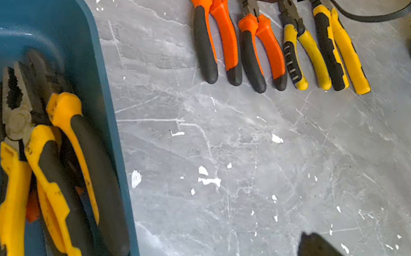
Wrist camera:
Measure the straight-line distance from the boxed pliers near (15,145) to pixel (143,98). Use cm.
Around 12.2 cm.
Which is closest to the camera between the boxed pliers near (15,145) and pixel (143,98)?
The boxed pliers near (15,145).
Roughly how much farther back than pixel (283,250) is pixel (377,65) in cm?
Around 17.7 cm.
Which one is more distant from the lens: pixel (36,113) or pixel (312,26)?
Pixel (312,26).
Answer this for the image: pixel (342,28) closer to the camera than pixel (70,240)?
Nope.
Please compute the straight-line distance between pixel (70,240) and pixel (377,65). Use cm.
Around 48.2 cm.
